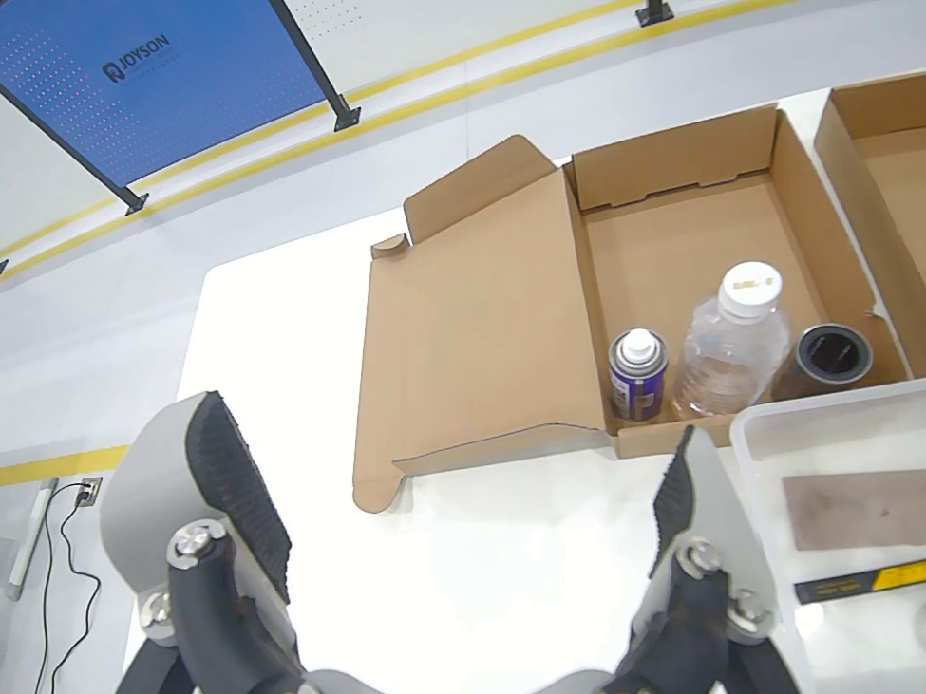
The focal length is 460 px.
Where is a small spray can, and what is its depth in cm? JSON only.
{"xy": [638, 357], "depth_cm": 34.0}
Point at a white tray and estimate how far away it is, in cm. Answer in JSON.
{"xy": [861, 667], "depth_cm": 30.7}
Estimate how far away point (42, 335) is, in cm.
232.9
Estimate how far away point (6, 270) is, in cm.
286.9
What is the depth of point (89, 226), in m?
2.673
